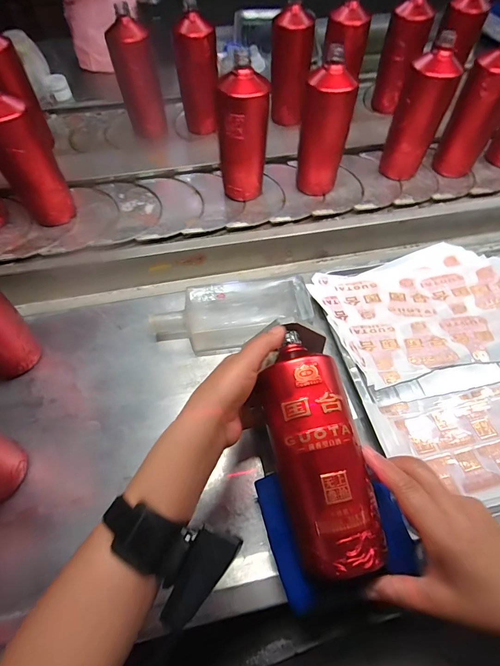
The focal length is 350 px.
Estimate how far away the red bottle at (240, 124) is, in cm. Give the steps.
Endpoints: (242, 48), (242, 201)
Actual span ~ 25.6 cm
Apparent span = 201 - 48 = 153 px
Distance from the camera = focal length * actual span / apparent span = 350 * 25.6 / 153 = 58.6 cm
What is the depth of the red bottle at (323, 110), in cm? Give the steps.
Endpoints: (339, 43), (314, 196)
Actual span ~ 26.6 cm
Apparent span = sqrt((339 - 314)**2 + (196 - 43)**2) = 155 px
Distance from the camera = focal length * actual span / apparent span = 350 * 26.6 / 155 = 60.1 cm
